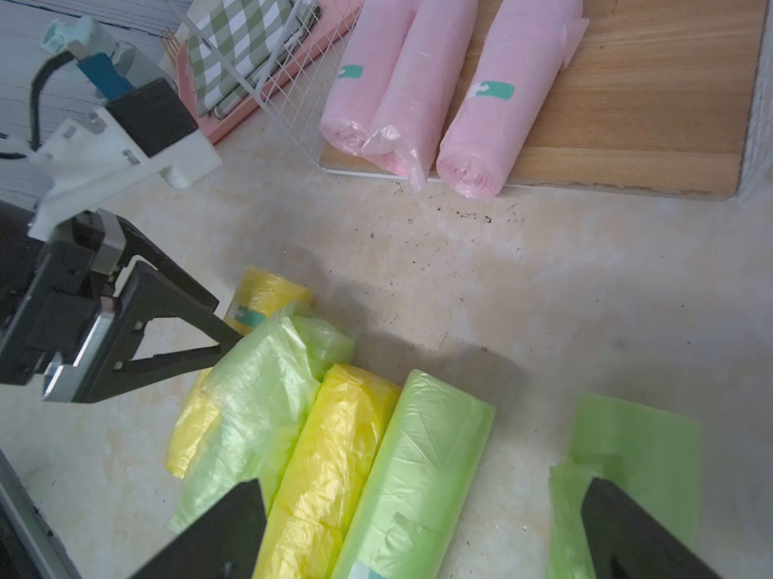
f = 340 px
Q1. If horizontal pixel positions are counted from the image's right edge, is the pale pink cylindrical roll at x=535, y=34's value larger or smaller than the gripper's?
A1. Smaller

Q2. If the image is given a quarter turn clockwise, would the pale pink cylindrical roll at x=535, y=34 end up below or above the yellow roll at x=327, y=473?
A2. Below

